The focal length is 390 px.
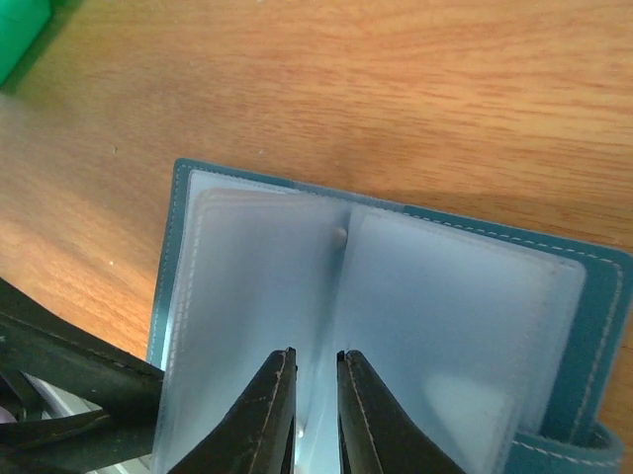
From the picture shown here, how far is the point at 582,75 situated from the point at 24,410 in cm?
33.6

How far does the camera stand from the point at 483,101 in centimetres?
10.8

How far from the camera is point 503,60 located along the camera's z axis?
0.344ft

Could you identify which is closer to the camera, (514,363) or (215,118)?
(514,363)

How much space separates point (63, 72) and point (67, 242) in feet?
0.348

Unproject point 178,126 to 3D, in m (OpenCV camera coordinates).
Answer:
(-0.063, -0.050, 0.179)

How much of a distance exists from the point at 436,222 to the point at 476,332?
1.26 inches

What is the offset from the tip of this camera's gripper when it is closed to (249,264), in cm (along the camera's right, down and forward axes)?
(-1.7, -2.6, 0.5)

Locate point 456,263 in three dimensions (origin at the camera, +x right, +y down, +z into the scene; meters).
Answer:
(0.037, 0.008, 0.100)

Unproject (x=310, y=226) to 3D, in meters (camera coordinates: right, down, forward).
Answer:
(-0.001, -0.002, 0.120)

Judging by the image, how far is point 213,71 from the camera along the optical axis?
0.547 feet

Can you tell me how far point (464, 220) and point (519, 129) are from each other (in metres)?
0.028

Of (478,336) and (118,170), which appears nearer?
(478,336)

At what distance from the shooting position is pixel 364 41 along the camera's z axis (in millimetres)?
128

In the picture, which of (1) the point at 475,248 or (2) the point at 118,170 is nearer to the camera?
(1) the point at 475,248

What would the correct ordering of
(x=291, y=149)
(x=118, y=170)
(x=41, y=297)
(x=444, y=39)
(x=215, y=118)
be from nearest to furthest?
(x=444, y=39)
(x=291, y=149)
(x=215, y=118)
(x=118, y=170)
(x=41, y=297)

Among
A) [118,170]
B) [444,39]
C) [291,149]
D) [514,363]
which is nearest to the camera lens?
[514,363]

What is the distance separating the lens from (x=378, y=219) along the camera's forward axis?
0.118 m

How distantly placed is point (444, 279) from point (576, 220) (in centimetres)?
3.5

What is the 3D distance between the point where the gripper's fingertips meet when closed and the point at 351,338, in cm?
3.2

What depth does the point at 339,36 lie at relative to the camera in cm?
13.3

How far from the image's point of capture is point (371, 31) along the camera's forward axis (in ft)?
0.414

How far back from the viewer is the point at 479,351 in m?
0.097

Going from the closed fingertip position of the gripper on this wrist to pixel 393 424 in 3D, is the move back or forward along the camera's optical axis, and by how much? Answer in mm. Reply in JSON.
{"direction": "back", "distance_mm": 37}

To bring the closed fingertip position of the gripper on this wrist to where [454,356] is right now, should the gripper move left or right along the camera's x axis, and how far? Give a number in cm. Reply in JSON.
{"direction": "right", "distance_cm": 3.6}

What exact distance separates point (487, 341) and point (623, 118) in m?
0.062

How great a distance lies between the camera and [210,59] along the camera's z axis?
0.168m
